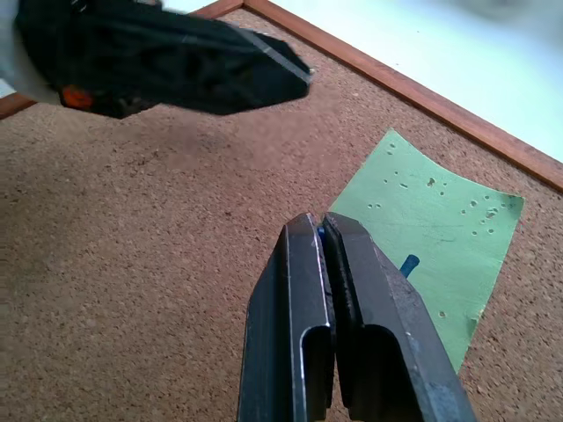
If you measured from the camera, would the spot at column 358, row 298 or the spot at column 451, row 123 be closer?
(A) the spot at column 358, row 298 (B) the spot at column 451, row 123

(A) the spot at column 358, row 298

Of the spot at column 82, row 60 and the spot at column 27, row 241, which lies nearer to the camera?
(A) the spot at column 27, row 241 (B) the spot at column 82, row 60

(B) the spot at column 82, row 60

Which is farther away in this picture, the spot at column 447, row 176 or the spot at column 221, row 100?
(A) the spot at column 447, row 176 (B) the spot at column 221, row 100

(A) the spot at column 447, row 176

